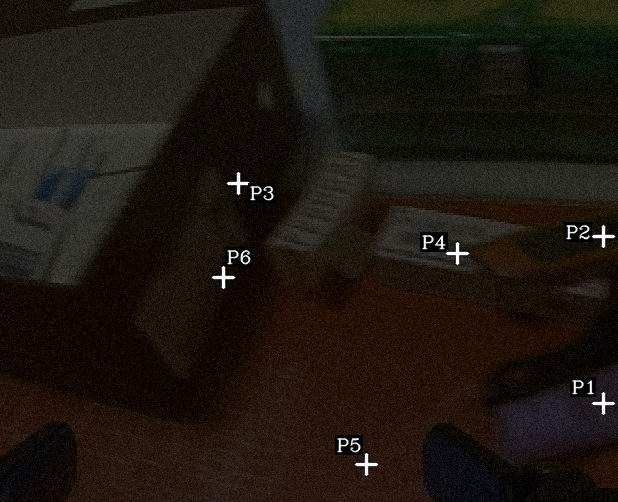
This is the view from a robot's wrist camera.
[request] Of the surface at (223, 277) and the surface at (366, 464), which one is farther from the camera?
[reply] surface at (223, 277)
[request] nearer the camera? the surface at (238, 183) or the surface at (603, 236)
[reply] surface at (603, 236)
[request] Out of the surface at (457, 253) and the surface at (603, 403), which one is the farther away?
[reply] surface at (457, 253)
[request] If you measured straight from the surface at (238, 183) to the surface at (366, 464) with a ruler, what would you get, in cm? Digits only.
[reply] 17.8
